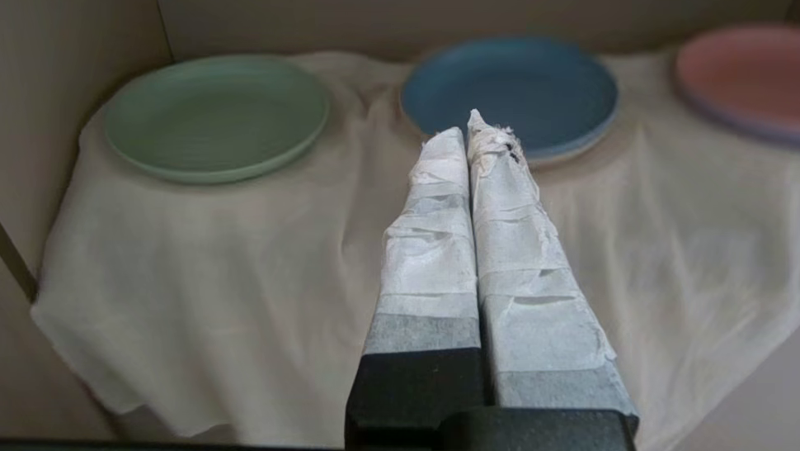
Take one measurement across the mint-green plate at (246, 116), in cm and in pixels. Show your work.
Real span ≈ 19.4 cm
Edge pixels: (106, 135), (329, 105)
Span in the image = √((329 − 106)² + (135 − 105)²) = 225 px
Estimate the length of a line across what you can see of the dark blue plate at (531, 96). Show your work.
Real span ≈ 19.2 cm
Edge pixels: (415, 69), (612, 115)
Span in the image = √((612 − 415)² + (115 − 69)²) = 202 px
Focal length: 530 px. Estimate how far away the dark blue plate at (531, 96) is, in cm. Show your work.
Depth = focal length × real span ÷ span in the image = 530 × 19.2 ÷ 202 = 50.4 cm
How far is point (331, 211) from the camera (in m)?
0.433
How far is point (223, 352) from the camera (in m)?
0.447
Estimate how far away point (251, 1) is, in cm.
66.6
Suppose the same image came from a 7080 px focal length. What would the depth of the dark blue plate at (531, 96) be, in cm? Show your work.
Depth = focal length × real span ÷ span in the image = 7080 × 19.2 ÷ 202 = 673.0 cm
